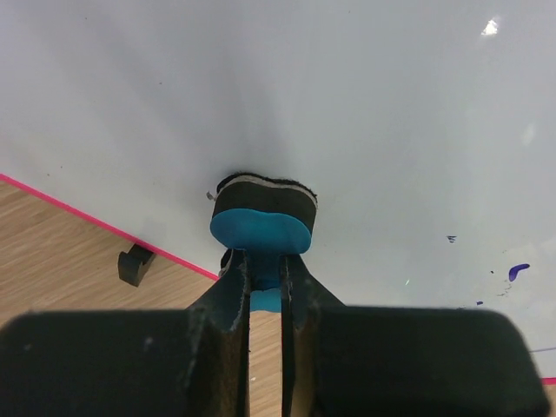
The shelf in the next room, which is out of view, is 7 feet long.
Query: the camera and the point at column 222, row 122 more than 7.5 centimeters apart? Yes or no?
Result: yes
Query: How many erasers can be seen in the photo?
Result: one eraser
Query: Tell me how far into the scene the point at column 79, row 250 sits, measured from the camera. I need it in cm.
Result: 22.5 centimeters
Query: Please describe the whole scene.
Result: A dark two-fingered gripper reaches in from the bottom of the view toward a blue and black eraser. The eraser is against a glossy white board with a thin pink edge and a few purple marks. A light wood-grain surface shows beyond the edge, with a small black piece attached there.
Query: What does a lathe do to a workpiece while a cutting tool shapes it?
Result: It spins the workpiece.
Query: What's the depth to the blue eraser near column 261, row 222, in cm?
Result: 11.6 centimeters
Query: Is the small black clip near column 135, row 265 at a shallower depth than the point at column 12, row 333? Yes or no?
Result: no
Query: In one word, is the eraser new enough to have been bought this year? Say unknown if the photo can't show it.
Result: Unknown
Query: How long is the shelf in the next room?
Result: 7 feet
